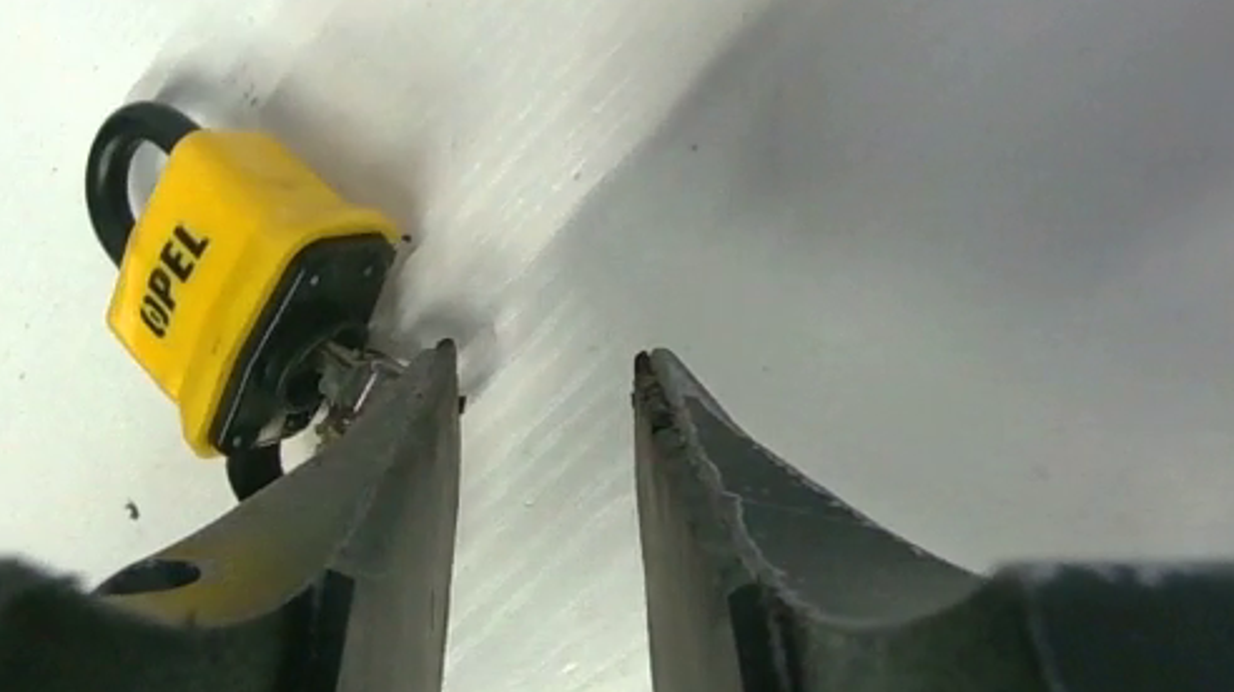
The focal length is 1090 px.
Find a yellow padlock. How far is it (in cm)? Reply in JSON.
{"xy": [254, 256], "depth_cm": 17.2}
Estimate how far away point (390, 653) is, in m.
0.080
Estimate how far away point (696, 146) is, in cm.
17.1
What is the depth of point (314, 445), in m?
0.202
